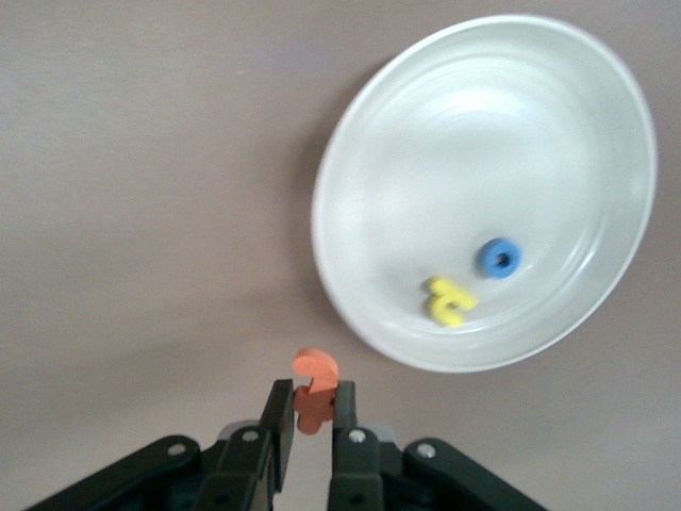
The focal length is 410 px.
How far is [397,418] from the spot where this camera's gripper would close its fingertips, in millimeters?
149

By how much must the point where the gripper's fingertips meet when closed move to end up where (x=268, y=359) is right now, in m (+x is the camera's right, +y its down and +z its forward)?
(-0.037, 0.005, 0.099)

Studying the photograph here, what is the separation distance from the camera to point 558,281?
266 mm

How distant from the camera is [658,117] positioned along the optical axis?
24.9 cm

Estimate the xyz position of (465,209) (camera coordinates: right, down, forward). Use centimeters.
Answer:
(7.3, -2.9, 24.6)

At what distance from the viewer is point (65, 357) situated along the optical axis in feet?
0.796

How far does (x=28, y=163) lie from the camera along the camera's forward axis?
0.680 ft

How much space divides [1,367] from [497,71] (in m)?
0.327

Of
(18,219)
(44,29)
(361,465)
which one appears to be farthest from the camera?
(18,219)

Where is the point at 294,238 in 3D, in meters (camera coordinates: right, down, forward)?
(-0.028, -0.011, 0.240)

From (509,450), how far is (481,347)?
112 mm

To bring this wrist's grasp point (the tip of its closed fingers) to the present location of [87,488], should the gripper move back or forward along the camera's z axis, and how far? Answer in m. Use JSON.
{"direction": "back", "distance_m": 0.068}

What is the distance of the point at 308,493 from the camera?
0.303 meters

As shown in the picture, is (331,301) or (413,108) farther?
(331,301)

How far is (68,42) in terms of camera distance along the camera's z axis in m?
0.194

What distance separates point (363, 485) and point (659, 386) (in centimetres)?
33.6

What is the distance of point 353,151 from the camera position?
0.216 m

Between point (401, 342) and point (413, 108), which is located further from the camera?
point (401, 342)

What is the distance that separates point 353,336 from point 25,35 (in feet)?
0.761

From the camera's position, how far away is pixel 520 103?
229 millimetres

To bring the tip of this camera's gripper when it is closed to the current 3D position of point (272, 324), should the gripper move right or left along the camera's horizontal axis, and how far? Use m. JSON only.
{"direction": "left", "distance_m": 0.033}

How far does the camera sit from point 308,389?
149mm

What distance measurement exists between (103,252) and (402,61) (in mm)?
187

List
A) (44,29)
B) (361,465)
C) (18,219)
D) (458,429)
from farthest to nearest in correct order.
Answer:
(458,429), (18,219), (44,29), (361,465)

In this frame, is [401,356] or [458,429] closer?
[401,356]

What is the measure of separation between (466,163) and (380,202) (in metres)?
0.055

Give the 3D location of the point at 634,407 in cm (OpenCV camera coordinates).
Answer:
(23.0, 11.8, 32.2)
